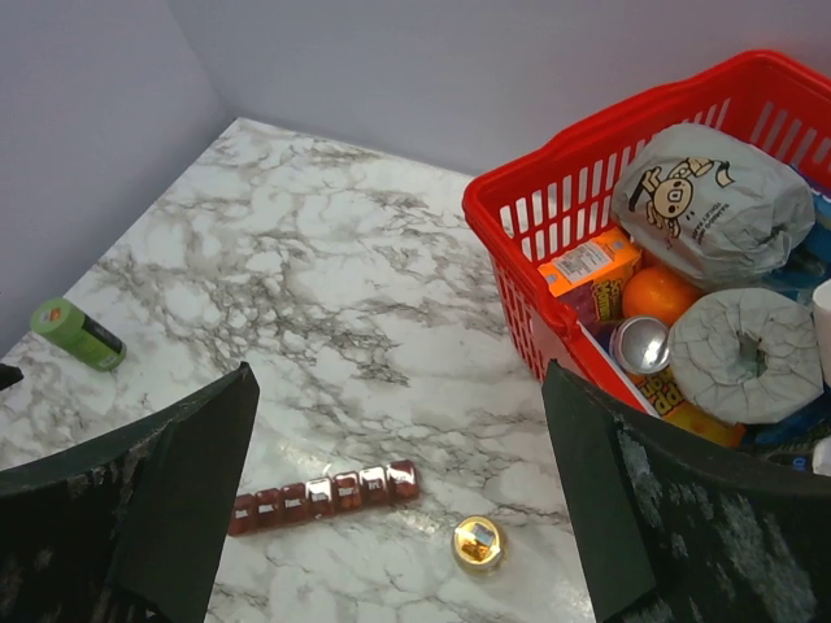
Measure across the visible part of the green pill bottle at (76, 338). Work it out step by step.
True size ≈ 4.8 cm
Endpoints: (67, 352), (90, 318)
Size in pixels = sqrt((90 - 67)^2 + (352 - 318)^2) = 41 px
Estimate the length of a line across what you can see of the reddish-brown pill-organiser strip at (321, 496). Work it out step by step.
True size ≈ 3.7 cm
Endpoints: (318, 480), (325, 517)
Size in pixels = sqrt((325 - 318)^2 + (517 - 480)^2) = 38 px
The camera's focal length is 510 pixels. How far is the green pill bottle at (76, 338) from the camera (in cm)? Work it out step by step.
Distance from the camera = focal length * true size / size in pixels = 510 * 4.8 / 41 = 59.7 cm
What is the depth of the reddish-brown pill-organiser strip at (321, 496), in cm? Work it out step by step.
Distance from the camera = focal length * true size / size in pixels = 510 * 3.7 / 38 = 49.7 cm
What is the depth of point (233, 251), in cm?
75.0
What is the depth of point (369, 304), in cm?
66.3
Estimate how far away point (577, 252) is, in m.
0.519
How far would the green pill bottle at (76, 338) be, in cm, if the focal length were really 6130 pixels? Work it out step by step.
Distance from the camera = focal length * true size / size in pixels = 6130 * 4.8 / 41 = 717.7 cm
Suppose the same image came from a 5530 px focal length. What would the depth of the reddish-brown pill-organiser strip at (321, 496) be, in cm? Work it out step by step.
Distance from the camera = focal length * true size / size in pixels = 5530 * 3.7 / 38 = 538.4 cm
